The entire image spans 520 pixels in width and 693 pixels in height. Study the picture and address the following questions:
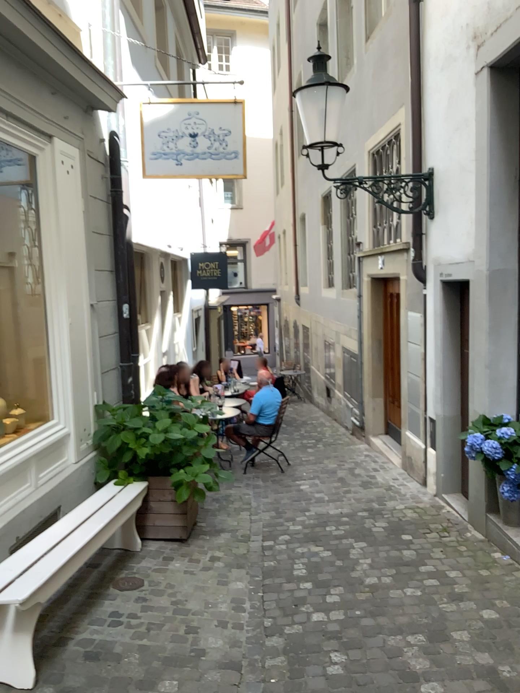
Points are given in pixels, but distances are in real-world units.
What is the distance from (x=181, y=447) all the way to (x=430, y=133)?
3.37m

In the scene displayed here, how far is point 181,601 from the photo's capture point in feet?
11.3

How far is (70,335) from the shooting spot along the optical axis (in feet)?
13.6

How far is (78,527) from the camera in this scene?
10.6ft

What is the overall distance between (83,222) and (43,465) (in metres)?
1.81

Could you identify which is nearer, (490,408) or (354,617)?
(354,617)

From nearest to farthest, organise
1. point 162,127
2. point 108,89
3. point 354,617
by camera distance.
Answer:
point 354,617 → point 108,89 → point 162,127

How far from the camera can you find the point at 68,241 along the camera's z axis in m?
4.07

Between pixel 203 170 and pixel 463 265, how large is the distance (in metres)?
2.18

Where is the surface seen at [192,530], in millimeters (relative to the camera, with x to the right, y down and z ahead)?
(-541, 1465, 4574)

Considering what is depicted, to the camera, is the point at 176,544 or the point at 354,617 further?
the point at 176,544

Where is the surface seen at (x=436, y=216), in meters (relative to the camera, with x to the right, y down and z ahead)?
(1.47, -1.08, 4.90)

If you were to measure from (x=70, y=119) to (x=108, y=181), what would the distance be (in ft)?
2.69

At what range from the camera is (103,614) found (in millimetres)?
3242

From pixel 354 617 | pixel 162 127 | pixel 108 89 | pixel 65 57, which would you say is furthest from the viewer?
pixel 162 127

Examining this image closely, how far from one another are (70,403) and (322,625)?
227 centimetres

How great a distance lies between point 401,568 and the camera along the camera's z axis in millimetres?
3771

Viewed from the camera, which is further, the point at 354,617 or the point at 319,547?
the point at 319,547

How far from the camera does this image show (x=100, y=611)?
3270 millimetres

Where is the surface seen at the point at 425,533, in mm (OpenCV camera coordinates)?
(1236, 1422, 4379)

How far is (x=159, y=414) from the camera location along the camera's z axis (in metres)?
4.57

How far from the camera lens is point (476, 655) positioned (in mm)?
2742

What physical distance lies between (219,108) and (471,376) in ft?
9.40
